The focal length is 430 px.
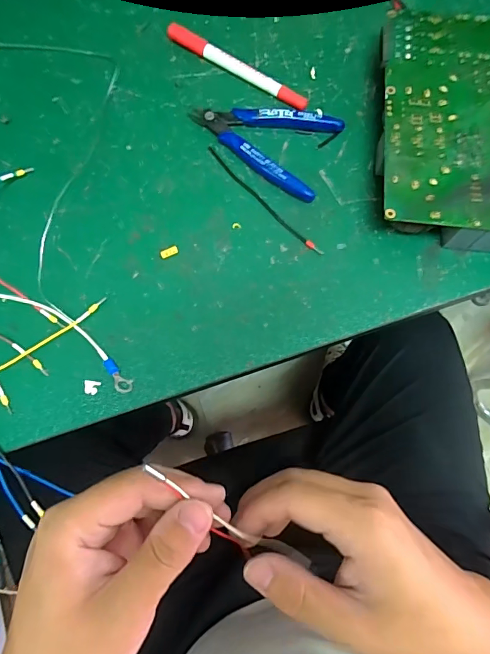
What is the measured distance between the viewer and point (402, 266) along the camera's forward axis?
32.3 cm

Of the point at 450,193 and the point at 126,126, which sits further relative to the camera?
the point at 126,126

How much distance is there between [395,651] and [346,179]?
0.311m

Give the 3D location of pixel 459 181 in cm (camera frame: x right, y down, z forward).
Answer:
(15.3, -10.4, 30.4)

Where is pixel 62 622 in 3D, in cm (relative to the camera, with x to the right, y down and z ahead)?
(-7.9, 12.7, 18.3)

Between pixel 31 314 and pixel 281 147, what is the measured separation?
234mm

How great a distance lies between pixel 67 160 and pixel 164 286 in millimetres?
136

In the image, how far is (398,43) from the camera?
342 mm

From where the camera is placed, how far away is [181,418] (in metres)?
0.958

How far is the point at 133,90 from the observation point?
362 mm

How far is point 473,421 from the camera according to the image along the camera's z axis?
510mm

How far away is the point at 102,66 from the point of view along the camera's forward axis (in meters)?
0.370

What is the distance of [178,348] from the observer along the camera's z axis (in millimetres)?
304

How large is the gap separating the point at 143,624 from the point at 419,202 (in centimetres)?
29.9

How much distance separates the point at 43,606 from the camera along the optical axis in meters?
0.184

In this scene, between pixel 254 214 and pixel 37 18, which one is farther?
pixel 37 18

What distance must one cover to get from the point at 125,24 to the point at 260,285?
27.6 centimetres

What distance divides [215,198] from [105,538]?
248mm

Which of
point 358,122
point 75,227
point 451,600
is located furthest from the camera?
point 358,122

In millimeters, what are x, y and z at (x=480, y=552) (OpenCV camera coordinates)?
(252, 242, 457)

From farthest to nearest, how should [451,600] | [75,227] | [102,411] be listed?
[75,227], [102,411], [451,600]

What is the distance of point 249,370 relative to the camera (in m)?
0.301

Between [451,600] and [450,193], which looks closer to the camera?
[451,600]
